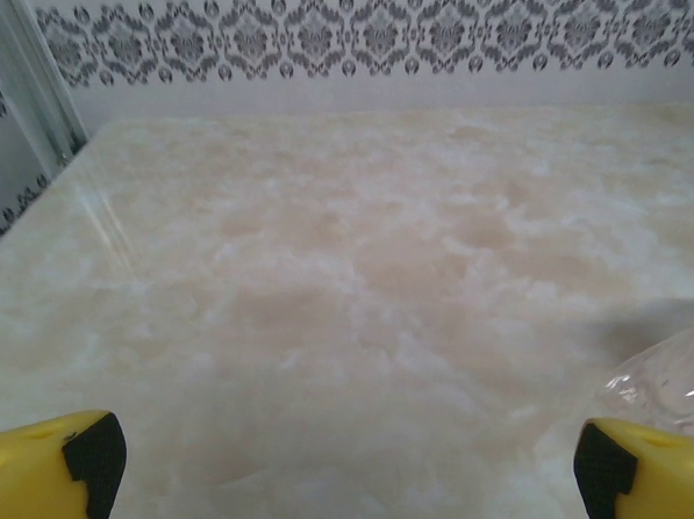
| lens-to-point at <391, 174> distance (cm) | 37 |
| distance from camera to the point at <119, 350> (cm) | 25 |
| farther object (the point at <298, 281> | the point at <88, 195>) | point at <88, 195> |
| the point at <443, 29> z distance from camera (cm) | 41 |
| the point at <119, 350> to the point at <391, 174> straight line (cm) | 24 |
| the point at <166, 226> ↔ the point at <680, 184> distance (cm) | 39 |
